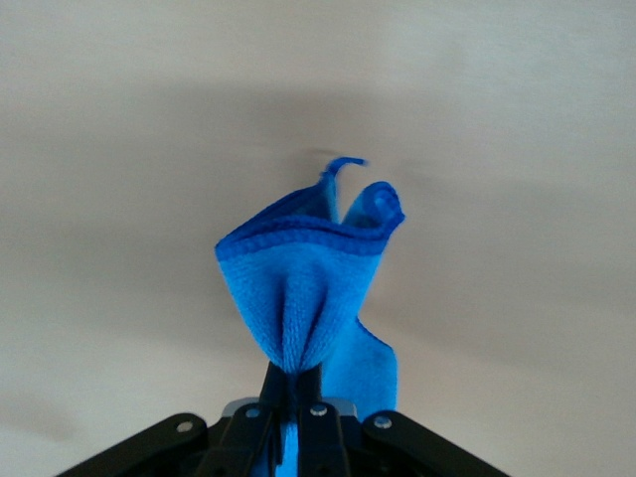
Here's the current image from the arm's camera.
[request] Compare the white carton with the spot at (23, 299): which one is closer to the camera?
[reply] not found
